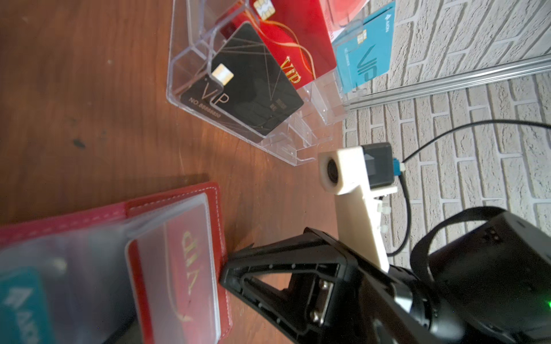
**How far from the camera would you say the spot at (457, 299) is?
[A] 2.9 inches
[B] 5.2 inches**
[B] 5.2 inches

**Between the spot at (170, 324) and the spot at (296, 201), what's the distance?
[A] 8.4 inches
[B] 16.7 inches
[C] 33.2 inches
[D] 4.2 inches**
[A] 8.4 inches

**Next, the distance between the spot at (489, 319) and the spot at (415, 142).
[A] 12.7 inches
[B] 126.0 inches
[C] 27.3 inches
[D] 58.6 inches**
[C] 27.3 inches

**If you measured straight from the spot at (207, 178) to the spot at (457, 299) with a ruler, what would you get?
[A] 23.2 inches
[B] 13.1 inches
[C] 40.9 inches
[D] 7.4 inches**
[D] 7.4 inches

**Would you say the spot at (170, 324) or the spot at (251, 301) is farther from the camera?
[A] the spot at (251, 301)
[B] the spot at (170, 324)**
[A] the spot at (251, 301)

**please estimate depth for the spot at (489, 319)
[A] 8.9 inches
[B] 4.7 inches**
[B] 4.7 inches

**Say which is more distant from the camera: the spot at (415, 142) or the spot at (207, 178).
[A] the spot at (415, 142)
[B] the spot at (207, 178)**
[A] the spot at (415, 142)

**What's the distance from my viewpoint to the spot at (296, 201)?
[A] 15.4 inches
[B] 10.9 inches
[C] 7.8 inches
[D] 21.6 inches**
[B] 10.9 inches

